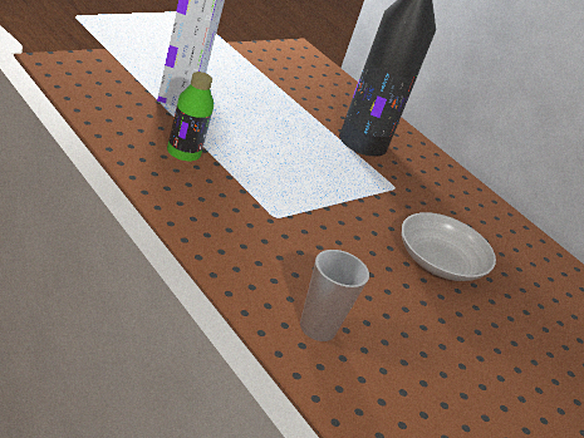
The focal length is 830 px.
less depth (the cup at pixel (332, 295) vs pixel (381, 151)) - The cup at pixel (332, 295)
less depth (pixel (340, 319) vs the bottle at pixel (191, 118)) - Pixel (340, 319)
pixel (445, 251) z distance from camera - 1.24m
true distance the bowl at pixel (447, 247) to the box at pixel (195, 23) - 0.52m
